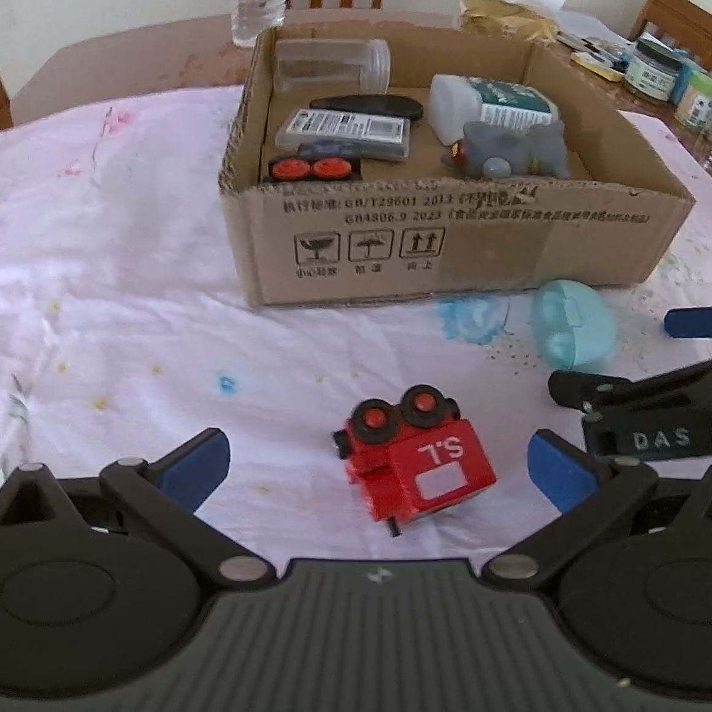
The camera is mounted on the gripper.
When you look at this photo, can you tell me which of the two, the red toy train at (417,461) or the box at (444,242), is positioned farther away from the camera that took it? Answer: box
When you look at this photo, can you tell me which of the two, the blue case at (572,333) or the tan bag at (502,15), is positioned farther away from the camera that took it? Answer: tan bag
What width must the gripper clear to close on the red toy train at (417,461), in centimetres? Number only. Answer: 5.1
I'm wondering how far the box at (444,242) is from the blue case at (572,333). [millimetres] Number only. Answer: 79
